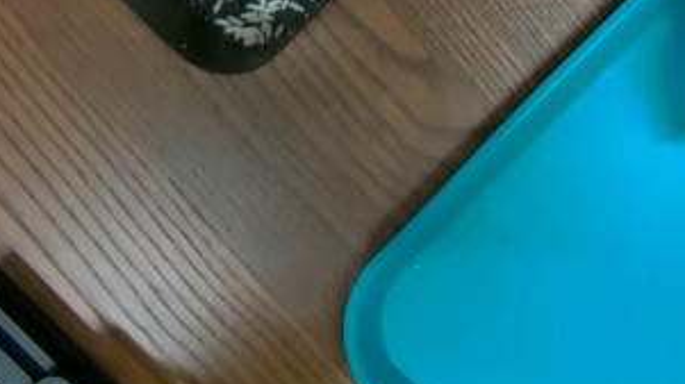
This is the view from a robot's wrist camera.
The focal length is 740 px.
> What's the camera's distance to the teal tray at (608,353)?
Maybe 0.315 m.
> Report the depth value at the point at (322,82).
Somewhere near 0.310 m.
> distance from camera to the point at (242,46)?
Approximately 0.307 m.
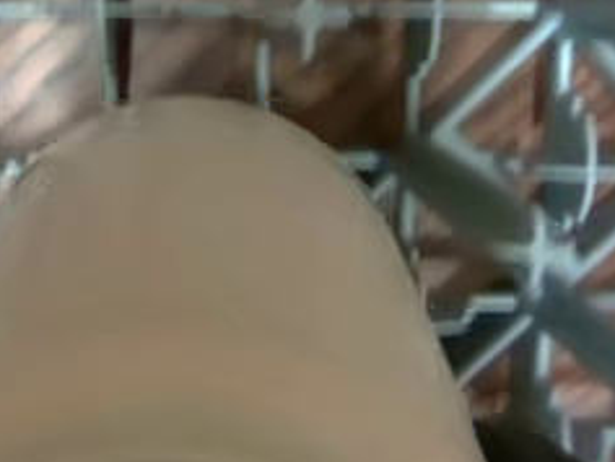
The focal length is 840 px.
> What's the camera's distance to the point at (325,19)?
Maybe 0.203 m.
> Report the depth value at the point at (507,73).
Somewhere near 0.216 m.
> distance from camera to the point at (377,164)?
Approximately 0.217 m.
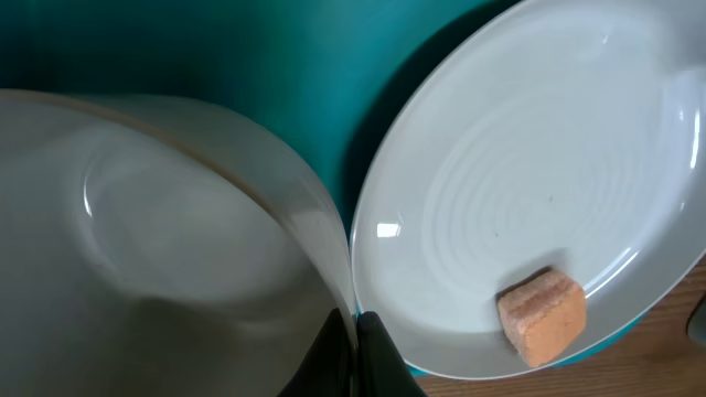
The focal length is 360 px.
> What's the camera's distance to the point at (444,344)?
Maybe 0.189 m.
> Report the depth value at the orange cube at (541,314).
Somewhere near 0.170 m.
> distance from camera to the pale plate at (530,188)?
Approximately 0.163 m.
